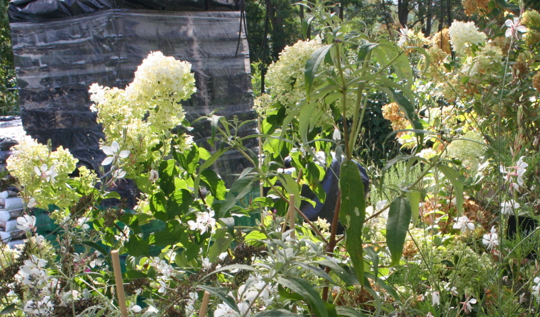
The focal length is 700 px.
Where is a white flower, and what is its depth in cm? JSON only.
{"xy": [465, 36], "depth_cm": 268.0}
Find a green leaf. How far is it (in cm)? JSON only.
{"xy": [353, 213], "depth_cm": 136.8}
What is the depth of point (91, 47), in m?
3.99
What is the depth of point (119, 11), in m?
3.83
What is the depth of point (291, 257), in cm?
140.1
